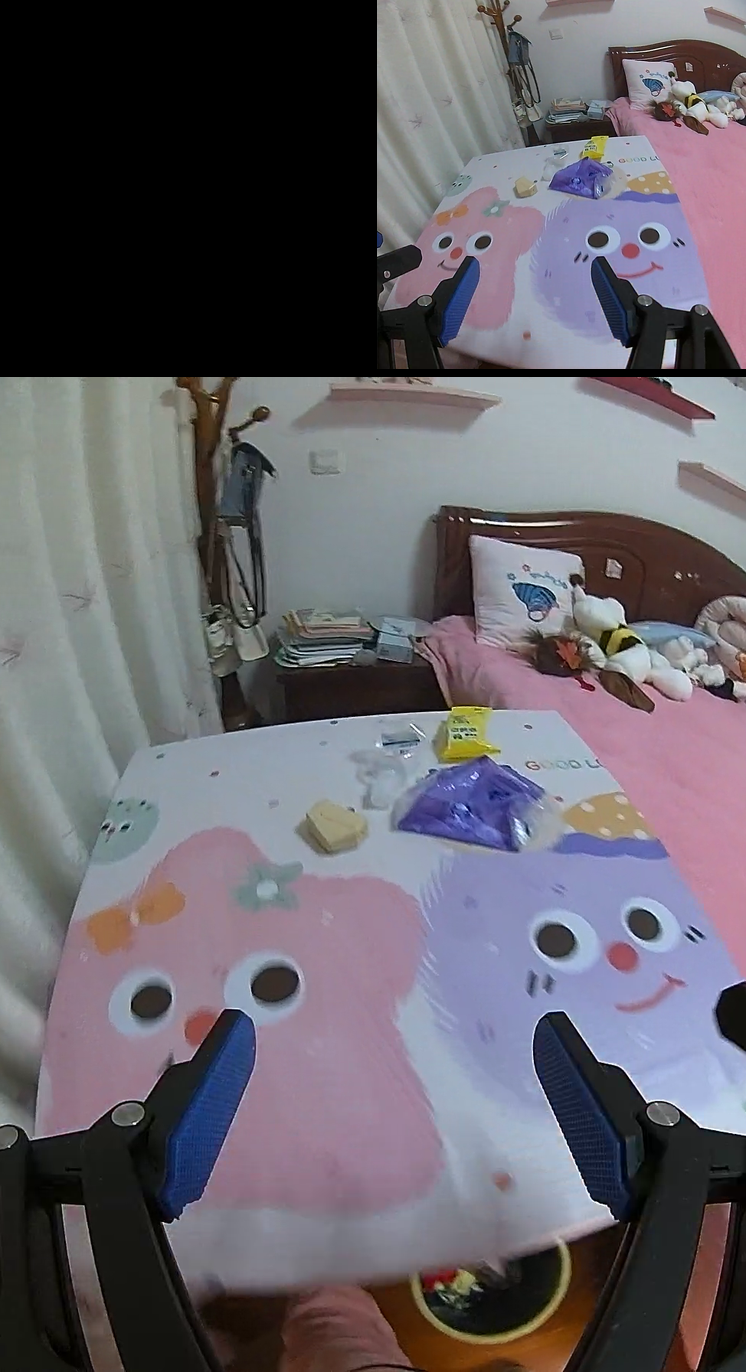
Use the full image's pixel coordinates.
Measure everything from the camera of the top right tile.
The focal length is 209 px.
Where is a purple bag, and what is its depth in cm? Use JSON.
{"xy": [580, 177], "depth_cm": 50.0}
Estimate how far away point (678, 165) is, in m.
0.685
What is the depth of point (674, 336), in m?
0.064
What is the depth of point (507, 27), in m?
0.967
